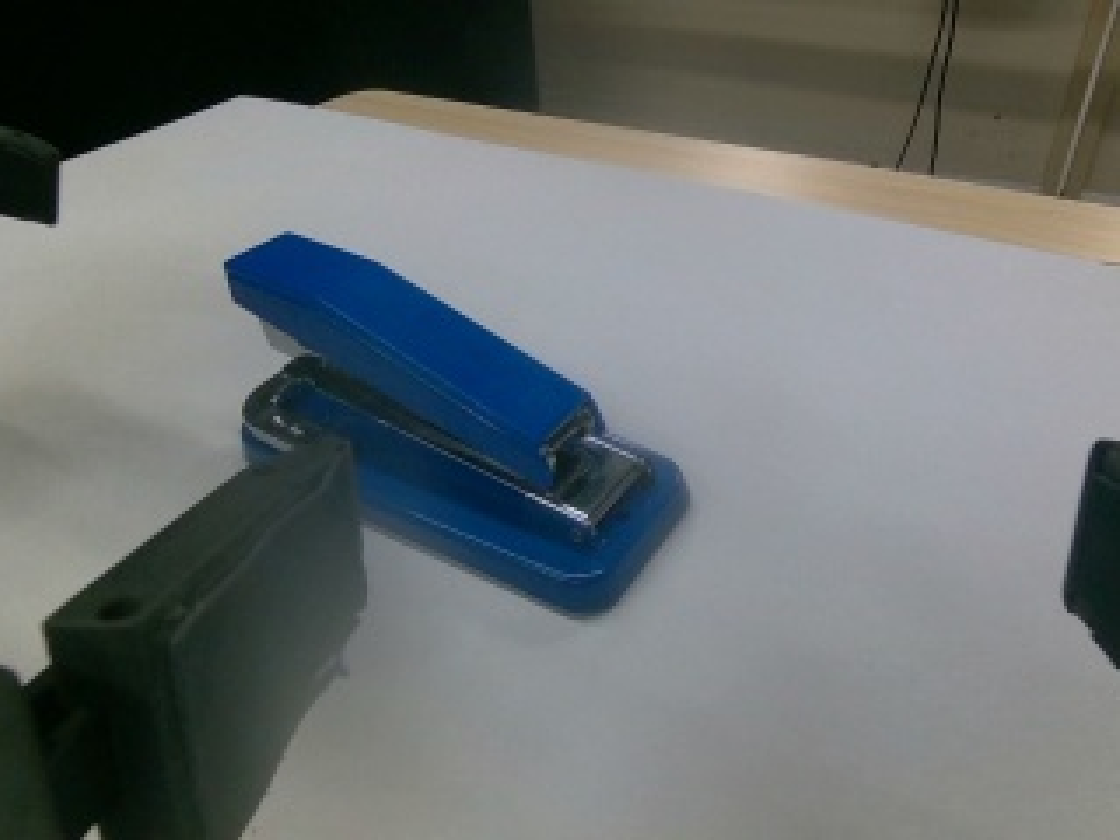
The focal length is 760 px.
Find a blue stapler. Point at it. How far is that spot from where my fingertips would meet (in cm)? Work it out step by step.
Where the fingertips would meet: pixel (703, 463), depth ≈ 11.2 cm
Blue stapler: pixel (502, 481), depth ≈ 18.7 cm
Forward = object depth - fingertip depth = 18.7 - 11.2 = 7.5 cm
Right of the fingertips ≈ -4.3 cm
Down from the fingertips ≈ 0.9 cm
Distance = sqrt(forward^2 + right^2 + down^2) = sqrt(7.5^2 + (-4.3)^2 + 0.9^2) = 8.7 cm
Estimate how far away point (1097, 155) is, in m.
1.227
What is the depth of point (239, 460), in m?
0.231
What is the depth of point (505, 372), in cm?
18.5
